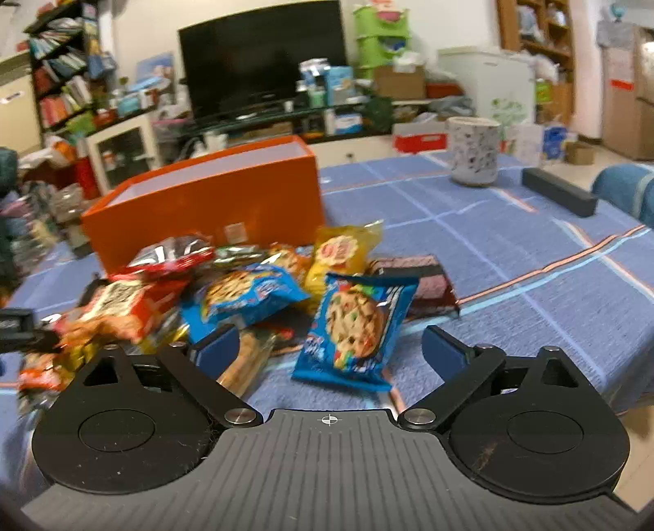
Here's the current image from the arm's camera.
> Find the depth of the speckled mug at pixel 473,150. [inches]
16.8in.
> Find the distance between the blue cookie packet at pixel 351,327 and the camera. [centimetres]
19.0cm.
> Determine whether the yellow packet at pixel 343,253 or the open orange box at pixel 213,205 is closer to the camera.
The yellow packet.
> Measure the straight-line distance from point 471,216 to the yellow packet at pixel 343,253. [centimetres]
21.7cm.
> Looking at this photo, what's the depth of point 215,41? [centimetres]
140.3cm.
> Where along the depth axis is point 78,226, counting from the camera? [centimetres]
40.4cm.
